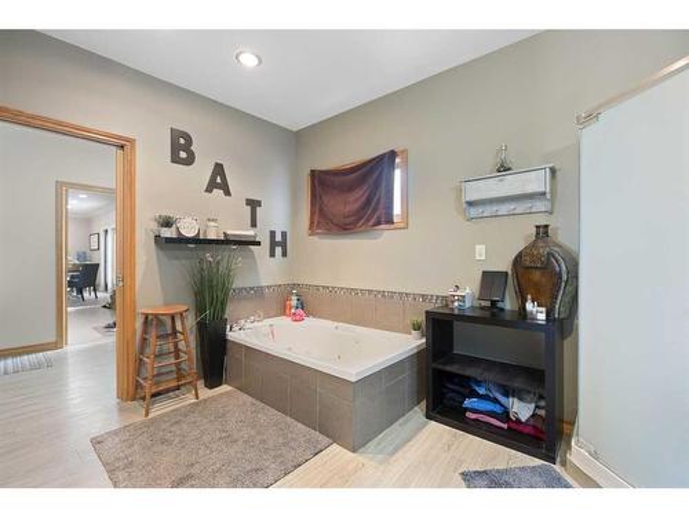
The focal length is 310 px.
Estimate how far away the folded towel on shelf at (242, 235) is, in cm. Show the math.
Edges: (223, 235), (257, 235)
Actual span ≈ 31.9 cm
Apparent span = 257 − 223 = 34 px
Distance from the camera = focal length × actual span / apparent span = 310 × 31.9 / 34 = 290.9 cm
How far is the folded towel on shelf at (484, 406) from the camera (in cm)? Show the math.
Edges: (463, 402), (505, 409)
Actual span ≈ 28.4 cm
Apparent span = √((505 − 463)² + (409 − 402)²) = 43 px
Distance from the camera = focal length × actual span / apparent span = 310 × 28.4 / 43 = 204.7 cm
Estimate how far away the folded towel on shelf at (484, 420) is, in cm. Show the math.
Edges: (465, 413), (507, 425)
Actual span ≈ 28.8 cm
Apparent span = √((507 − 465)² + (425 − 413)²) = 44 px
Distance from the camera = focal length × actual span / apparent span = 310 × 28.8 / 44 = 202.9 cm
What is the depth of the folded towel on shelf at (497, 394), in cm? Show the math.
Edges: (484, 382), (510, 402)
Actual span ≈ 21.2 cm
Apparent span = √((510 − 484)² + (402 − 382)²) = 33 px
Distance from the camera = focal length × actual span / apparent span = 310 × 21.2 / 33 = 199.2 cm
